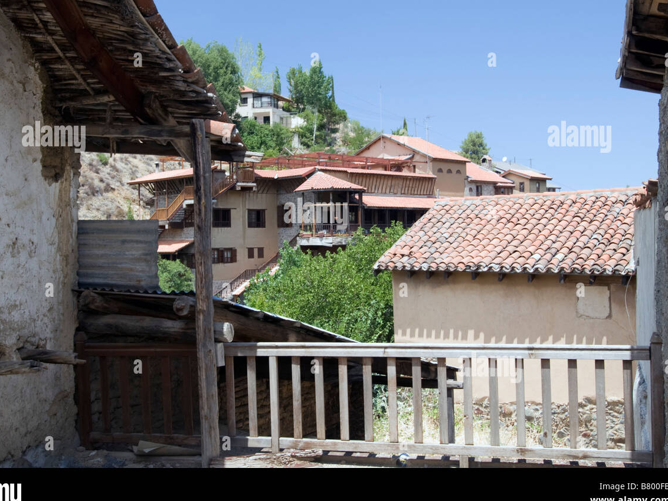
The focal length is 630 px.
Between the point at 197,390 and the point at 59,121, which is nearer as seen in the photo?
the point at 59,121

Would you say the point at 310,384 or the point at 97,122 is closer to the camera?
the point at 97,122

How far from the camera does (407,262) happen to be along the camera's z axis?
552 inches

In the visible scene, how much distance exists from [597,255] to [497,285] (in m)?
2.05

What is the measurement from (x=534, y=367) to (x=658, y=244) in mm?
8541

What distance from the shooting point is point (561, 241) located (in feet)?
43.5

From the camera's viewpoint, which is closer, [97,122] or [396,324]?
[97,122]

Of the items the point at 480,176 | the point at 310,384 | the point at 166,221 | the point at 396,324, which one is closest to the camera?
the point at 310,384

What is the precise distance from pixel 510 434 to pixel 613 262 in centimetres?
389

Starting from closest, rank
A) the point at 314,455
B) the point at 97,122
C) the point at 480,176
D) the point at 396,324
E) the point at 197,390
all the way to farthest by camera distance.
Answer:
the point at 314,455 → the point at 97,122 → the point at 197,390 → the point at 396,324 → the point at 480,176

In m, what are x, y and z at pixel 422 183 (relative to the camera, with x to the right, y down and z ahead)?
(5.41, -4.11, 38.46)

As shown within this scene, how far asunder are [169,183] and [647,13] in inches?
1256

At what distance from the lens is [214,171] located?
31.5 ft

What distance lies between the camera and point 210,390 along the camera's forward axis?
5381 mm

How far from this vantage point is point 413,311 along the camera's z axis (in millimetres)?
14221

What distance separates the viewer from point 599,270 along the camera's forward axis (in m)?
11.9

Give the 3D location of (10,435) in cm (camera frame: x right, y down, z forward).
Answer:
(-265, 151, 510)

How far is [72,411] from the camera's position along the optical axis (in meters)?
6.19

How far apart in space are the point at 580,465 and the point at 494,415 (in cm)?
77

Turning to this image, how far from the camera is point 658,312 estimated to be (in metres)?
5.23

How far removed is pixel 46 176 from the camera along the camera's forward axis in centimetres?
575

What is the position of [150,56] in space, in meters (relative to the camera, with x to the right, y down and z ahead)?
(-1.50, -1.59, 5.09)

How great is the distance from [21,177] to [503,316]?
10298 mm
